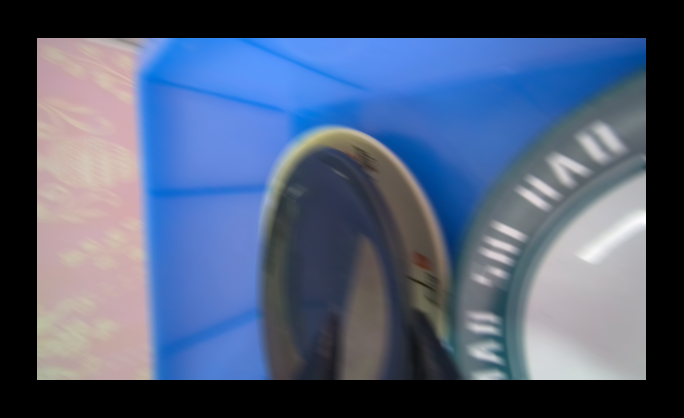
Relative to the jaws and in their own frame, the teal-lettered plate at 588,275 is 7 cm to the right, 3 cm up and 0 cm back.
